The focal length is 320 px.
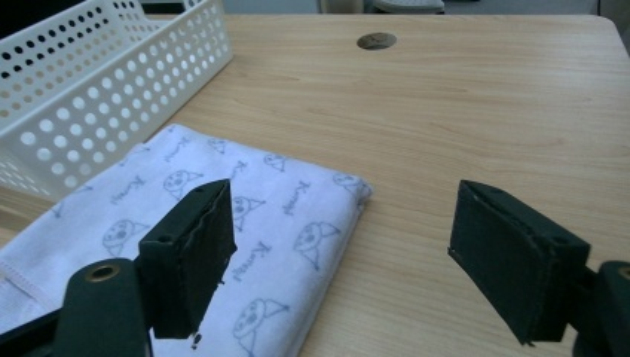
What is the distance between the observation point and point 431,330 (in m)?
0.17

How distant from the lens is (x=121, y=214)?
220 mm

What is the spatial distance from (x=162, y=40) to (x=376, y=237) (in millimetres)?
278

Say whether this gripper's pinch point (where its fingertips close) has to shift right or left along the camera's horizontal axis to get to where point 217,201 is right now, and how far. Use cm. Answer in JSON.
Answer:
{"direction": "left", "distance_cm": 3.5}

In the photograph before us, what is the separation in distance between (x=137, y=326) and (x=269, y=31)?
0.49 metres

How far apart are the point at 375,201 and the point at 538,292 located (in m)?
0.17

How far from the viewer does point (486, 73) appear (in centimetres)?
32.0

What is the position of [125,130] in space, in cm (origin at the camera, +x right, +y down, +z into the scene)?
(-17.5, -4.4, 29.7)

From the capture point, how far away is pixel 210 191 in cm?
9.0

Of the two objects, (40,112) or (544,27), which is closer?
(40,112)

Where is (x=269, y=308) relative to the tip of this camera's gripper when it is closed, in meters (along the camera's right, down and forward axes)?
(-0.031, 0.058, 0.047)

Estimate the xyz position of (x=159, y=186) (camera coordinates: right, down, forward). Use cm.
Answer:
(-11.3, 0.6, 23.6)

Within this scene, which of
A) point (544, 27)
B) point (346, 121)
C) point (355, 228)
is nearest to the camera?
point (355, 228)

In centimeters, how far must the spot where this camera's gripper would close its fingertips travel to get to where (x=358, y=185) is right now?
9.9

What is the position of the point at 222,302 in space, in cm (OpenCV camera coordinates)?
(-4.8, 6.5, 16.8)

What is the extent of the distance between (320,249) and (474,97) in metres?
0.22

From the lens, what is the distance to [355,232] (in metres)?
0.21

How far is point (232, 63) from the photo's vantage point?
1.377 ft

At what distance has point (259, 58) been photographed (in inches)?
16.42

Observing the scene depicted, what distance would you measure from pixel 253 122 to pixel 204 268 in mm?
257

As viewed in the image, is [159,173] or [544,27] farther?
[544,27]

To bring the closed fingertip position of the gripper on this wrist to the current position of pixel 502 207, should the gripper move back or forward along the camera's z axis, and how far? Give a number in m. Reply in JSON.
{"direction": "back", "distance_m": 0.036}

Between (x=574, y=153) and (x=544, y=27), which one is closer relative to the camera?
(x=574, y=153)

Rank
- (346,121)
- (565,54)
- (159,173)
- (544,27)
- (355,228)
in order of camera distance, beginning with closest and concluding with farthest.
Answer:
(355,228) < (159,173) < (346,121) < (565,54) < (544,27)

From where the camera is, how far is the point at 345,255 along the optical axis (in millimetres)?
204

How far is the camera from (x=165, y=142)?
26.7 cm

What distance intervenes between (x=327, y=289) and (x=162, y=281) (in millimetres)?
138
